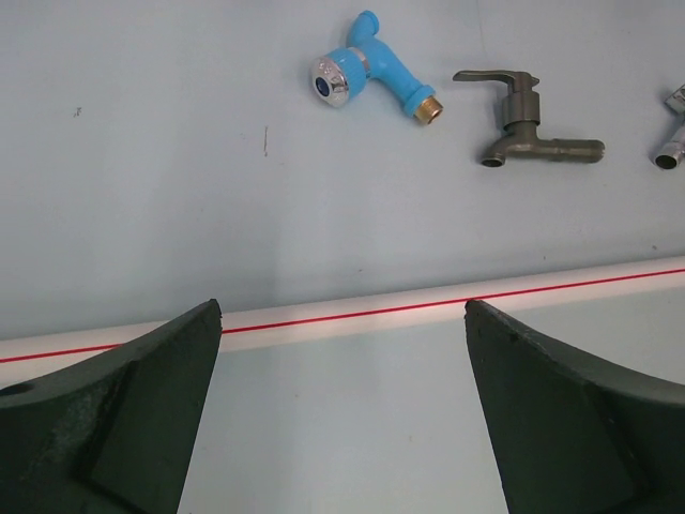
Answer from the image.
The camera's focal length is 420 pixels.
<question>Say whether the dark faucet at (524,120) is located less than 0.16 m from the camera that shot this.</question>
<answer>Nope</answer>
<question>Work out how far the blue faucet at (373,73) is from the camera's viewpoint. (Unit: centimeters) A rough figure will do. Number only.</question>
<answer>33</answer>
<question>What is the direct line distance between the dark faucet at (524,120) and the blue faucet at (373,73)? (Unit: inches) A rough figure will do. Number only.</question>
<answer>5</answer>
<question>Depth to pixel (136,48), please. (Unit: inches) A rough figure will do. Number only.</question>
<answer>13</answer>
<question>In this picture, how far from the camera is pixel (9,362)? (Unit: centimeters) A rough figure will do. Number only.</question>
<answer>24</answer>
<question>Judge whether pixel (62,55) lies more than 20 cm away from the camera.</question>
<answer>Yep</answer>
